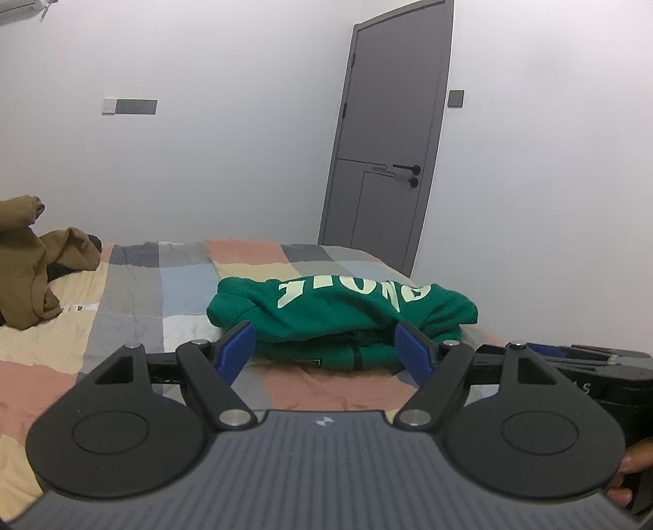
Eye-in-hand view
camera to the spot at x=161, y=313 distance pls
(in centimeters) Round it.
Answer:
~62 centimeters.
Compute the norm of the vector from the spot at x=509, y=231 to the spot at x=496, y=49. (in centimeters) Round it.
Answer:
~91 centimeters.
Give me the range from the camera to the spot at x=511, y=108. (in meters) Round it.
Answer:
~1.06 meters.
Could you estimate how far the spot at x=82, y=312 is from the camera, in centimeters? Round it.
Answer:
~53 centimeters.
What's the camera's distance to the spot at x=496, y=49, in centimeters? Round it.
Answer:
~105 centimeters.
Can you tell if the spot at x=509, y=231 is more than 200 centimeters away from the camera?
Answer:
Nope.
